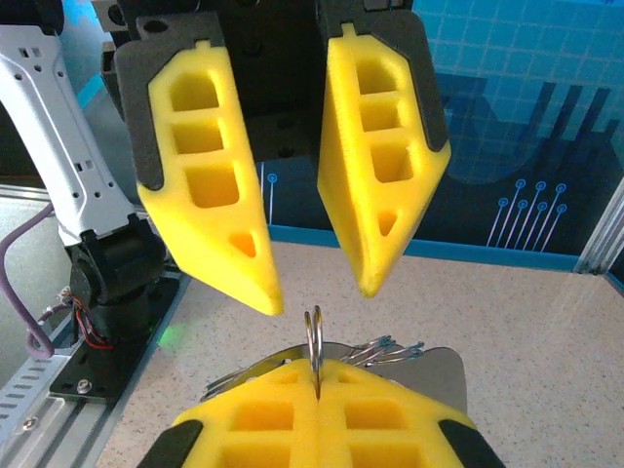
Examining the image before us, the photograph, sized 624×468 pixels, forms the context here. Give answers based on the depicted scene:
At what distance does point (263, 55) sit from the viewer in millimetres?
119

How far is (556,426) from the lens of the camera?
413mm

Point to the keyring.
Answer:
(314, 341)

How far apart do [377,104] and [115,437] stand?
39.9cm

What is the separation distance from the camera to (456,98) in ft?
2.012

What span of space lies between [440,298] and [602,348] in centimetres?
22.2

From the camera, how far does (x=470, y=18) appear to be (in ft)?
1.819

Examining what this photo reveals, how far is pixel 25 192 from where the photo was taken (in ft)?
2.410

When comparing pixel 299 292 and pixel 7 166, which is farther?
pixel 7 166

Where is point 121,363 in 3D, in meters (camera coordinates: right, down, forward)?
(-0.212, 0.139, 0.419)

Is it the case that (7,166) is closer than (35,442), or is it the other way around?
(35,442)

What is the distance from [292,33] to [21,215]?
752 millimetres

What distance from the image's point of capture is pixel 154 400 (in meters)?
0.395

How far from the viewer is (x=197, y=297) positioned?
0.532 m

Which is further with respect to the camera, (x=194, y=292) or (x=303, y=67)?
(x=194, y=292)

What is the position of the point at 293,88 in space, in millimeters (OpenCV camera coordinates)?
(-7, -52, 132)

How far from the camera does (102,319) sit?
16.28 inches

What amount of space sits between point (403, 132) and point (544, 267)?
749 mm
